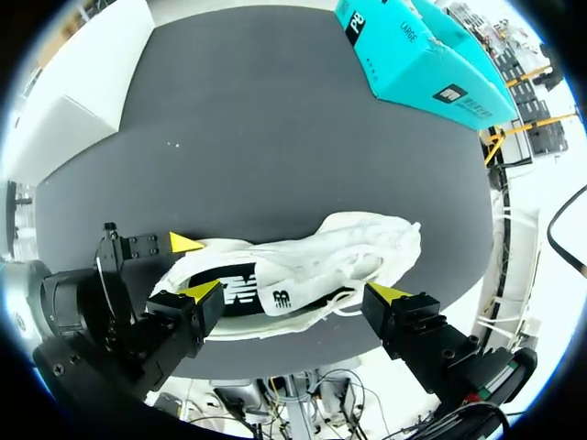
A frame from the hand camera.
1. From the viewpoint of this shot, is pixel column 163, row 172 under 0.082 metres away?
nope
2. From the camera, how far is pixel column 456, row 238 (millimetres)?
280 millimetres
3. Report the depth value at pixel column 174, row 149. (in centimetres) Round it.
20 centimetres
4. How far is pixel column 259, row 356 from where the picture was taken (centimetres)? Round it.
22 centimetres
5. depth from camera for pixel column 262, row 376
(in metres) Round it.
0.22 metres
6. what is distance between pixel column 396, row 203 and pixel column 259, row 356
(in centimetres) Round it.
29 centimetres
